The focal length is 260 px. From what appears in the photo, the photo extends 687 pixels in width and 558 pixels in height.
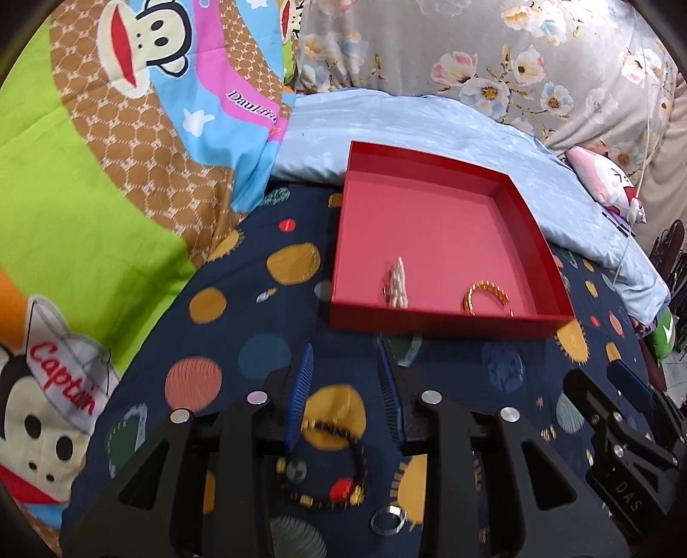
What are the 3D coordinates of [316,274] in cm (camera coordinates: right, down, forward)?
(-2.6, -0.4, 25.7)

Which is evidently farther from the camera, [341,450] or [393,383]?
[341,450]

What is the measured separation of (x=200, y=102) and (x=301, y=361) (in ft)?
1.471

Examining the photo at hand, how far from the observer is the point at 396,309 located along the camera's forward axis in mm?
181

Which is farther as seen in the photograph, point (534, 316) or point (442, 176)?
point (442, 176)

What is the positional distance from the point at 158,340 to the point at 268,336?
0.103m

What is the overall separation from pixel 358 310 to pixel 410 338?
0.200 ft

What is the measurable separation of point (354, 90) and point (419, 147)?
1.915 feet

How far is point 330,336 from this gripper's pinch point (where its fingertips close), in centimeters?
8.3

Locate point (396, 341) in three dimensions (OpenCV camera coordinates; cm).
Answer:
(4.4, 5.2, 21.2)

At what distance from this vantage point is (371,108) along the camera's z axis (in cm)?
72.0

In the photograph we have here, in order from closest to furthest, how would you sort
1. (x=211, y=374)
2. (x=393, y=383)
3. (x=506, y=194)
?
(x=393, y=383) < (x=211, y=374) < (x=506, y=194)

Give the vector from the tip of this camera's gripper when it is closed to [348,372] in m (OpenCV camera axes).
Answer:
(0.004, 0.036, 0.059)

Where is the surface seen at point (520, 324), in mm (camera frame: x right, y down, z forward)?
(155, 40, 192)

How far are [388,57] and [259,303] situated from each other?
108.2 centimetres

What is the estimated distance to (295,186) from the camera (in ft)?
1.266

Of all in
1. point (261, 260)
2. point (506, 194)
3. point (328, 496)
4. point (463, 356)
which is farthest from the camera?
point (506, 194)

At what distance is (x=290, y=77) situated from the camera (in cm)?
71.6

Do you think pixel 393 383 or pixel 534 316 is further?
pixel 534 316

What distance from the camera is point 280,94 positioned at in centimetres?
47.3

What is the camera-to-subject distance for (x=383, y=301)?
23.7 centimetres

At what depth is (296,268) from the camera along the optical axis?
26.0 centimetres

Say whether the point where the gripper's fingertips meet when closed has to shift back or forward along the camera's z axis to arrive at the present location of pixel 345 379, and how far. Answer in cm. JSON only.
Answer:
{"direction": "forward", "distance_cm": 5.5}

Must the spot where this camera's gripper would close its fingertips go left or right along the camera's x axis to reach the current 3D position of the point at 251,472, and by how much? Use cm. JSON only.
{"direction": "left", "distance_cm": 2.1}

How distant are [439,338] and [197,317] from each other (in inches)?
8.41

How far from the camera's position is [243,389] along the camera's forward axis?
0.171m

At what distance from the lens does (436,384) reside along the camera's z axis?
18.7 centimetres
